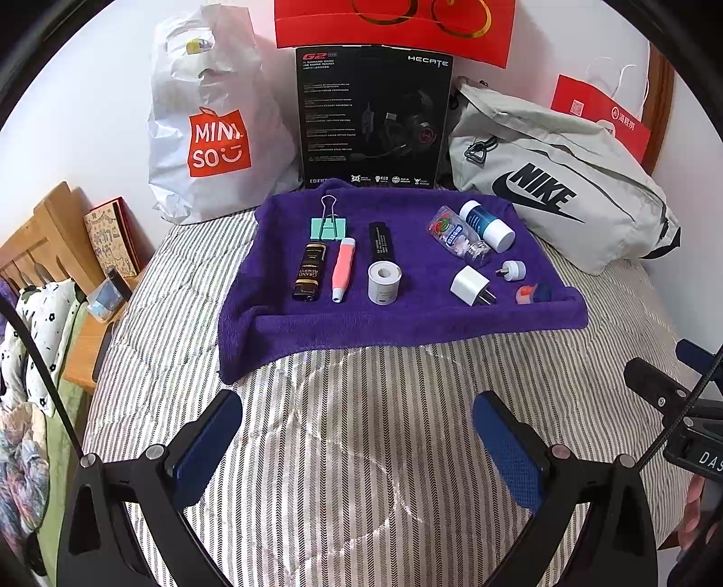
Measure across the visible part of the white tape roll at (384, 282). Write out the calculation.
Actual size: about 2.8 cm
Edge pixels: (368, 282), (399, 283)
Size in pixels = sqrt((399 - 368)^2 + (283 - 282)^2) = 31 px
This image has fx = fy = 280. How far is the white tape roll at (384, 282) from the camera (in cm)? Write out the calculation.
Distance = focal length * actual size / size in pixels = 280 * 2.8 / 31 = 25.3 cm
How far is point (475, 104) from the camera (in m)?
0.268
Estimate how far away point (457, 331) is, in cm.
23.3
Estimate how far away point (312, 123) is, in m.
0.319
